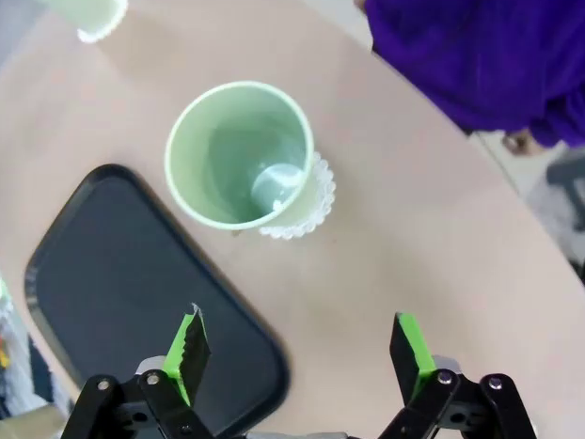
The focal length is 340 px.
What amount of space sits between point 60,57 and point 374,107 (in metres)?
0.484

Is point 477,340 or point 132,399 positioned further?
point 477,340

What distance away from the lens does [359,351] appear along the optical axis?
312 millimetres

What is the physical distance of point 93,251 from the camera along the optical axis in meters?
0.360

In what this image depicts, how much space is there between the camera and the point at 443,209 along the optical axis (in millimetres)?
309

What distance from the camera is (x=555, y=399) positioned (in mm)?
267

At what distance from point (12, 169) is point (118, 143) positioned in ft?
0.764

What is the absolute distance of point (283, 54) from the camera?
34.9 centimetres

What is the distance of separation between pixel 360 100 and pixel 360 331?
0.231 metres

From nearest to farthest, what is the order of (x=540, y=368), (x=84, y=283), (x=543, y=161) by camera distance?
1. (x=540, y=368)
2. (x=84, y=283)
3. (x=543, y=161)

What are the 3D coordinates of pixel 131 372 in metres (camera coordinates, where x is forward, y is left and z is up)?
(0.343, 0.191, -0.179)

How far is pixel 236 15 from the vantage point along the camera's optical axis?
1.196 ft

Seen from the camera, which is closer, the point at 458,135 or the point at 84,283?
the point at 458,135

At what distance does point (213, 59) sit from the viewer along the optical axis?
36.2 centimetres

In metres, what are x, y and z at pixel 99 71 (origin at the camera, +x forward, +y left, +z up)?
(0.391, 0.269, 0.207)

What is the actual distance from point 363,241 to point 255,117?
0.509 feet

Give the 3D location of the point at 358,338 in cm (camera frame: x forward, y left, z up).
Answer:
(31.3, -6.4, -11.6)

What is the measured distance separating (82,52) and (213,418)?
1.748ft

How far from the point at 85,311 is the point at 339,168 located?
0.344m

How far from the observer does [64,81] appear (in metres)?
0.403

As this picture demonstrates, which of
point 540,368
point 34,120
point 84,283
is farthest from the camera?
point 34,120

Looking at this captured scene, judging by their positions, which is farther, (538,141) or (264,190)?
(538,141)

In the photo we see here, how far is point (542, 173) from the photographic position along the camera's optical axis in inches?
43.19
